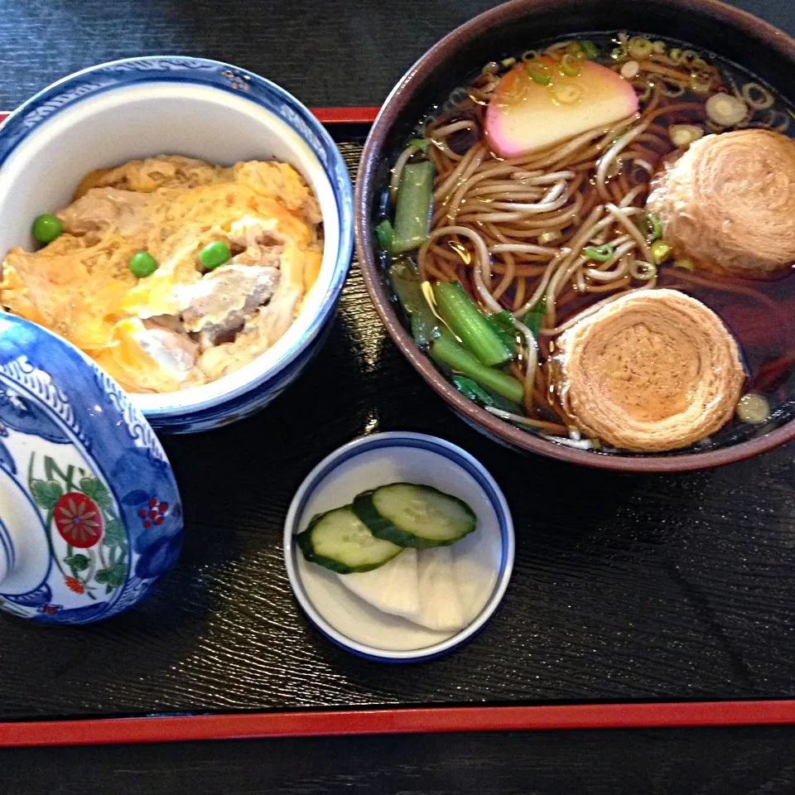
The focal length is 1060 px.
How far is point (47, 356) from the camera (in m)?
0.36
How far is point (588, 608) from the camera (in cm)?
44.2
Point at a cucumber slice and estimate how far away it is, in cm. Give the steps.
Location: (415, 514)
Opposite edges: (352, 506), (476, 524)
Span in pixels = √((476 − 352)² + (524 − 506)²) = 125 px
Real span ≈ 5.1 cm
Depth = focal length × real span ÷ span in pixels = 1060 × 5.1 ÷ 125 = 43.2 cm
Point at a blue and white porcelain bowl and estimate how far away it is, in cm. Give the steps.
Location: (468, 553)
Opposite edges: (360, 656), (441, 439)
Span in pixels = √((441 − 360)² + (656 − 439)²) = 232 px
Real span ≈ 9.7 cm
Depth = focal length × real span ÷ span in pixels = 1060 × 9.7 ÷ 232 = 44.3 cm
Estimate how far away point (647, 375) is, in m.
0.44
